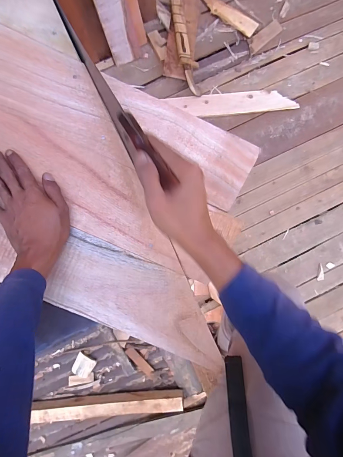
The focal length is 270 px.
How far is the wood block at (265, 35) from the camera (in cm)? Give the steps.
Opposite edges: (249, 49), (280, 25)
Actual size ≈ 18.5 cm
Size in pixels = sqrt((280 - 249)^2 + (49 - 25)^2) = 39 px
Depth = focal length * actual size / size in pixels = 270 * 18.5 / 39 = 128.1 cm
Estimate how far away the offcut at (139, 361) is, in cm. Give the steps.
Opposite edges: (127, 347), (151, 375)
Actual size ≈ 21.5 cm
Size in pixels = sqrt((151 - 127)^2 + (375 - 347)^2) = 37 px
Depth = focal length * actual size / size in pixels = 270 * 21.5 / 37 = 156.9 cm
